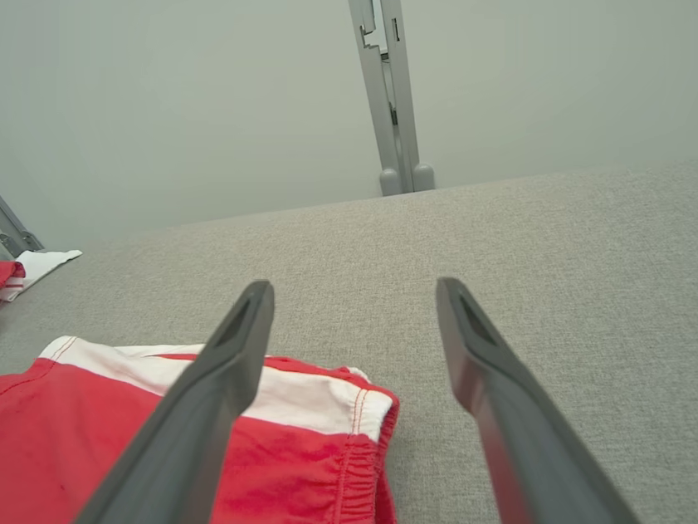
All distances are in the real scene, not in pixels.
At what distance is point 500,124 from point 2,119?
3.466 feet

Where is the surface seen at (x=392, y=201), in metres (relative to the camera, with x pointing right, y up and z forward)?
(0.052, 0.072, 0.492)

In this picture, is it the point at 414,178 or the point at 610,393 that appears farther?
the point at 414,178

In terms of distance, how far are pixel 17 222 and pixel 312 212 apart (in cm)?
100.5

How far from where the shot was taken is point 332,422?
0.700ft

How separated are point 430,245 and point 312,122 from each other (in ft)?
1.68

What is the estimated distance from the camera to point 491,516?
201 mm

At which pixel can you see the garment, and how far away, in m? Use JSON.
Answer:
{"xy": [58, 425], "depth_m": 0.270}

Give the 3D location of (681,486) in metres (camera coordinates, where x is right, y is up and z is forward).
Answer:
(0.159, -0.107, 0.193)

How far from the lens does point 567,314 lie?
0.28 m

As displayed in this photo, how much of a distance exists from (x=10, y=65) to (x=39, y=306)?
0.66 meters

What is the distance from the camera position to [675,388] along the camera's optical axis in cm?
22.8

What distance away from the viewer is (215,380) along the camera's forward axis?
0.08 metres

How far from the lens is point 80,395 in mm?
285

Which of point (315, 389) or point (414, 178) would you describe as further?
point (414, 178)

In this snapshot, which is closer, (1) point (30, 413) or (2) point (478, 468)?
(2) point (478, 468)

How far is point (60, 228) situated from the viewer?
1.04 metres

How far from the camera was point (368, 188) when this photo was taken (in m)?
0.87
